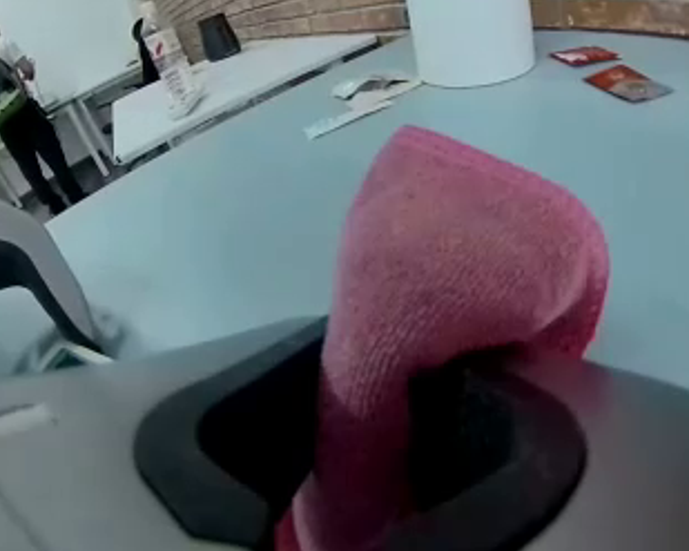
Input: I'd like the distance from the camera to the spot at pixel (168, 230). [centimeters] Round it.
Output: approx. 27 centimeters
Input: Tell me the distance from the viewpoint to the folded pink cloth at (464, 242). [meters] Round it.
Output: approx. 0.09 meters
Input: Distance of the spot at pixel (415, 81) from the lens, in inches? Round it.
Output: approx. 13 inches
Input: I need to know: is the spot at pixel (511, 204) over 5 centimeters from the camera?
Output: yes
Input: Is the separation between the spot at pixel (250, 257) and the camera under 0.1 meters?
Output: no
